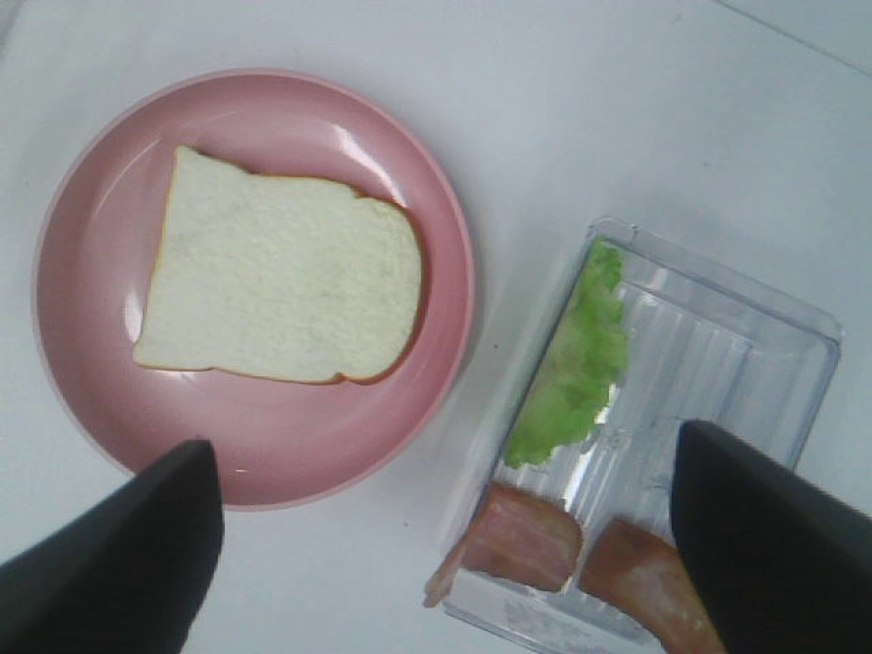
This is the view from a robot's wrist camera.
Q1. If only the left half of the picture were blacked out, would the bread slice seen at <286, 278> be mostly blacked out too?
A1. yes

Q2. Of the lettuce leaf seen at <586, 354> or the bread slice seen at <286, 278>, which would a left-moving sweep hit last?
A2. the bread slice

